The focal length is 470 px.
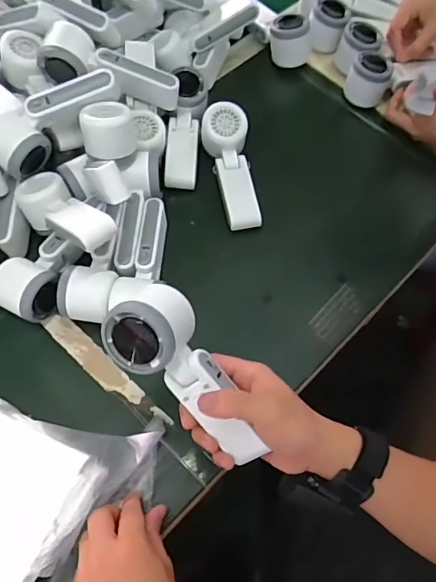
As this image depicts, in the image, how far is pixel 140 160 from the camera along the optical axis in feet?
1.925

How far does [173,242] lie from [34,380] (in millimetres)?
234

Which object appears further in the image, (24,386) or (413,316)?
(413,316)

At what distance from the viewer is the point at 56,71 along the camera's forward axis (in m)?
0.603

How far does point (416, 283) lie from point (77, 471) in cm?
104.0

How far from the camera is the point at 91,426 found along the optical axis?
0.492 meters

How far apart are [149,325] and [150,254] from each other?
20.2 cm

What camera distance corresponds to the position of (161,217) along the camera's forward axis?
1.886 ft

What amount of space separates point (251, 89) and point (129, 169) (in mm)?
327

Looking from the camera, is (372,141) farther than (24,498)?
Yes

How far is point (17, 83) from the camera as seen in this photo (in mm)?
649

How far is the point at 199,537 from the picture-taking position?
0.928m

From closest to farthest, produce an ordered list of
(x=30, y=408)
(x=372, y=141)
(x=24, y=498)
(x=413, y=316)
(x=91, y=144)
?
1. (x=24, y=498)
2. (x=30, y=408)
3. (x=91, y=144)
4. (x=372, y=141)
5. (x=413, y=316)

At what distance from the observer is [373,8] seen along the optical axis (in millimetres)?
756

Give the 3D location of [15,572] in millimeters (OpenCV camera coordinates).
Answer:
(-169, 237, 390)

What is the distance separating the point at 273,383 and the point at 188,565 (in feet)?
2.375

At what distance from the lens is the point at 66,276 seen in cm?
51.4

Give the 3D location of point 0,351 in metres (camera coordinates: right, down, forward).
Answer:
(-0.238, 0.069, 0.534)

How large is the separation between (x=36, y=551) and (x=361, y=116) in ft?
2.248

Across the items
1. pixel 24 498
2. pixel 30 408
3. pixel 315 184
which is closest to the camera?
pixel 24 498

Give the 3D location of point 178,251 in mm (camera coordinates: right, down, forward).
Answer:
(-49, -48, 617)

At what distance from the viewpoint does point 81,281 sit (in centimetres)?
51.1

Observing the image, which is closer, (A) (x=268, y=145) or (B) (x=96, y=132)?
(B) (x=96, y=132)
